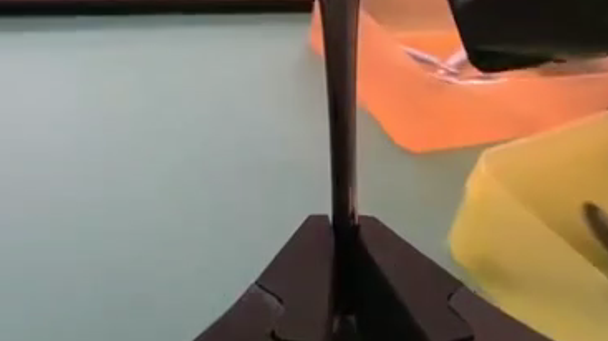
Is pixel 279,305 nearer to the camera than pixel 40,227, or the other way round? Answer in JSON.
{"result": "pixel 279,305"}
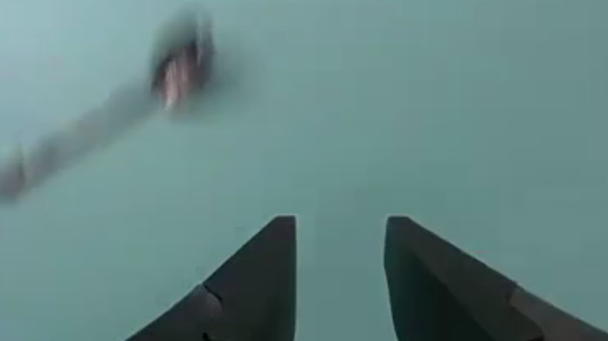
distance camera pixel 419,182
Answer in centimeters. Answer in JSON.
{"result_cm": 26.5}
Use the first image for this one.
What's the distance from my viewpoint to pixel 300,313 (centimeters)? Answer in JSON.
{"result_cm": 6.7}
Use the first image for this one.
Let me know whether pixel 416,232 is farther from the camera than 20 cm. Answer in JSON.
{"result": true}
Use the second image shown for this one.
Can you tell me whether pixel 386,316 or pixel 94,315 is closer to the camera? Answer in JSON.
{"result": "pixel 386,316"}
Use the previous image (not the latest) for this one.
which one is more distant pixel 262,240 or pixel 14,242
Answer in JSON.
{"result": "pixel 262,240"}
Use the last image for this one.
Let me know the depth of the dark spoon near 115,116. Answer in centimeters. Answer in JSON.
{"result_cm": 32.6}
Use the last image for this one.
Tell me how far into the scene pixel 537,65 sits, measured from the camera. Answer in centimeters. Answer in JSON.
{"result_cm": 26.2}
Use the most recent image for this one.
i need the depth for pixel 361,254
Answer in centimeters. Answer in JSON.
{"result_cm": 26.4}
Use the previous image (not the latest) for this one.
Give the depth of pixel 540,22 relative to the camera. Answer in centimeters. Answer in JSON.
{"result_cm": 13.8}
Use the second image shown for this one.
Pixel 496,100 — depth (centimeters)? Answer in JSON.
{"result_cm": 26.4}
